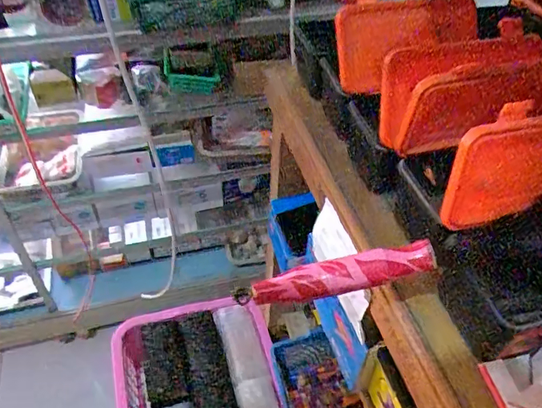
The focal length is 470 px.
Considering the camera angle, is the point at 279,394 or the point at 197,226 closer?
the point at 279,394

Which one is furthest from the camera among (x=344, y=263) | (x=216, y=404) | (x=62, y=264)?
(x=62, y=264)

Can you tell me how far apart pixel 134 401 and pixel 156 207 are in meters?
0.563

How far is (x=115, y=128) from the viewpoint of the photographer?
1.146 metres

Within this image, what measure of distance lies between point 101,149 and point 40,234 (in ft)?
0.999

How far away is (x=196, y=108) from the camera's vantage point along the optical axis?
1.072 meters

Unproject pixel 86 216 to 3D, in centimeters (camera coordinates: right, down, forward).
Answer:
(-52.1, 3.5, 132.7)

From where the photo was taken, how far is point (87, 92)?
1.128 meters

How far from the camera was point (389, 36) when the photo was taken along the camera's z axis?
0.507 m

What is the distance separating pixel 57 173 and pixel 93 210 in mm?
143

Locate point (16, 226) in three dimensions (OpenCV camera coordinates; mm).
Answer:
(-681, 61, 1255)

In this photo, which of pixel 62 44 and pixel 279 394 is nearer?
pixel 279 394

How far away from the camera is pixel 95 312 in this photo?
146.0cm

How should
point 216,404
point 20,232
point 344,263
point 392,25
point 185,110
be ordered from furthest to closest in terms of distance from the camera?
point 20,232 → point 185,110 → point 216,404 → point 392,25 → point 344,263

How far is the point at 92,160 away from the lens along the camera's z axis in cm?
126.7

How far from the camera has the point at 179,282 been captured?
5.172 feet

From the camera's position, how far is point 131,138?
117.6 cm

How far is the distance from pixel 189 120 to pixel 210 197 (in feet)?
1.089

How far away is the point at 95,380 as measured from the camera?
59.80 inches

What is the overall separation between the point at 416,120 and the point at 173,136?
913mm

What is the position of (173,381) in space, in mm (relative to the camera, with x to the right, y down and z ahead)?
(-194, 353, 932)

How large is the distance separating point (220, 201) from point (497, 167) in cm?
117.4

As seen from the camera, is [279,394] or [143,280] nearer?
[279,394]
